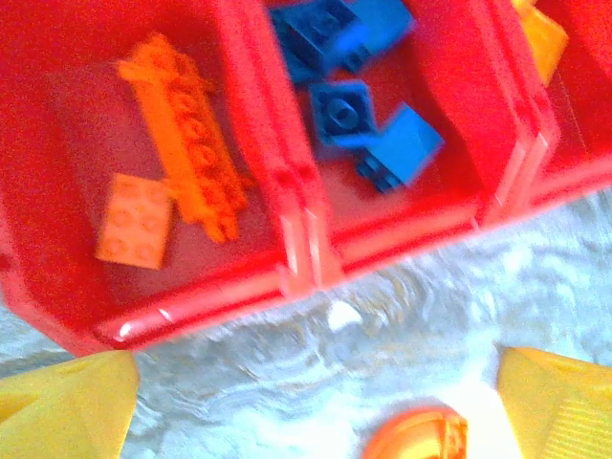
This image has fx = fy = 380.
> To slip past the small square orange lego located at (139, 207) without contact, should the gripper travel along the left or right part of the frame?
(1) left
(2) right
(2) right
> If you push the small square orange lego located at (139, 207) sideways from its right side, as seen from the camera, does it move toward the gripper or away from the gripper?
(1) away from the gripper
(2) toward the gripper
(1) away from the gripper
